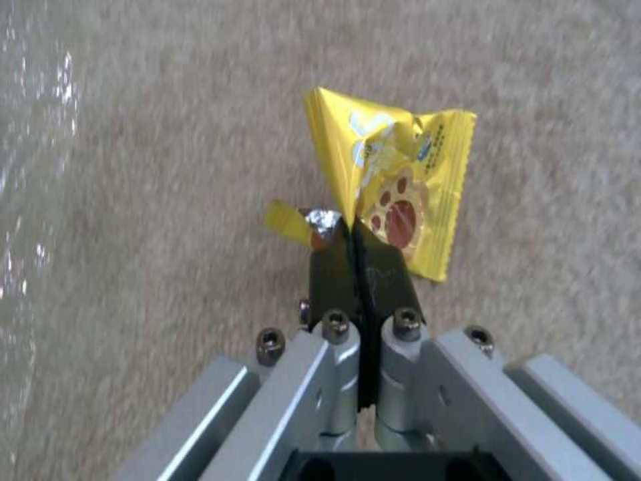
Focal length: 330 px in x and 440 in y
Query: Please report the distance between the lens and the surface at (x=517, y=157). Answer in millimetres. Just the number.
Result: 149
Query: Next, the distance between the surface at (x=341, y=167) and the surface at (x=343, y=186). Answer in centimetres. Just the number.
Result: 0.6
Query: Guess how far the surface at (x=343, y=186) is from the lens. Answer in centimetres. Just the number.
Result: 13.2
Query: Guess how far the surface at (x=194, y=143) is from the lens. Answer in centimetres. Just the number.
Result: 16.3
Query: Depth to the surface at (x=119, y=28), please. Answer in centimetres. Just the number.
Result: 15.5
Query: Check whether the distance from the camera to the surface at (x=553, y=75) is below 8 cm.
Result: Nope.
